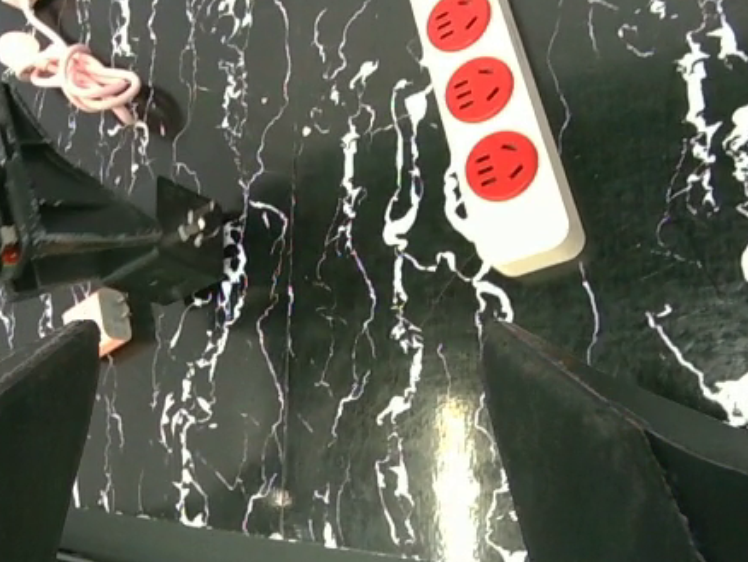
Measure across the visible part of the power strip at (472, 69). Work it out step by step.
True span ≈ 4.9 cm
Endpoints: (432, 83), (524, 53)
Apparent span = √((524 − 432)² + (83 − 53)²) = 97 px
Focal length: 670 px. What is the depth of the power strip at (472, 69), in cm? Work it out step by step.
Distance from the camera = focal length × true span / apparent span = 670 × 4.9 / 97 = 33.8 cm
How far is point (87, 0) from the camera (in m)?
0.637
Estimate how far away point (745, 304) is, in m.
0.285
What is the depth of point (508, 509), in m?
0.325
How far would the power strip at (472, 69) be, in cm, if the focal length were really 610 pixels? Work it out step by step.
Distance from the camera = focal length × true span / apparent span = 610 × 4.9 / 97 = 30.8 cm
